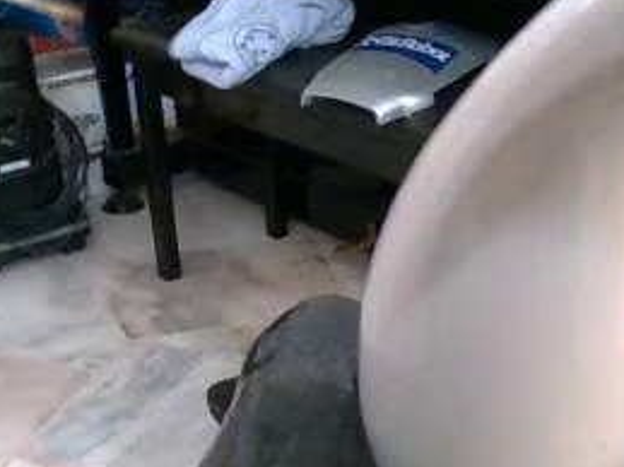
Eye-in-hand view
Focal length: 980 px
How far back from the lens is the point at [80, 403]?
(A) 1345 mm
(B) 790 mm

(A)

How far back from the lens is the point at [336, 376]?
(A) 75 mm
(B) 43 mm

(A)

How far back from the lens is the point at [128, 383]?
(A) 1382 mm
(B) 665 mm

(A)

